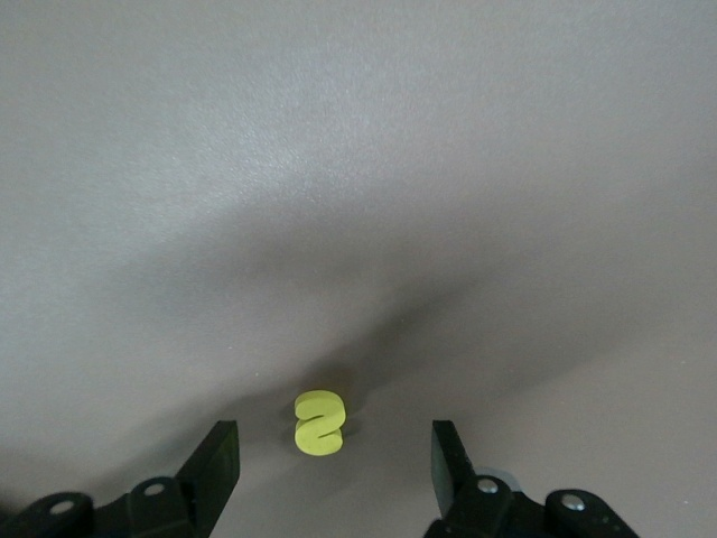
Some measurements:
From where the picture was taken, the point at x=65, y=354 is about 16.5 centimetres away.
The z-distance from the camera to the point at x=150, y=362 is 16.9 centimetres.
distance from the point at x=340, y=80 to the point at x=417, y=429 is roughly 14.4 centimetres
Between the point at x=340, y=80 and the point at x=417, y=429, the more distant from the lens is the point at x=417, y=429.
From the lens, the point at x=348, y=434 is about 18.2 centimetres away.
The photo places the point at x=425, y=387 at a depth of 18.2 centimetres.
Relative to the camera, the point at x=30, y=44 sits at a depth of 14.9 centimetres.
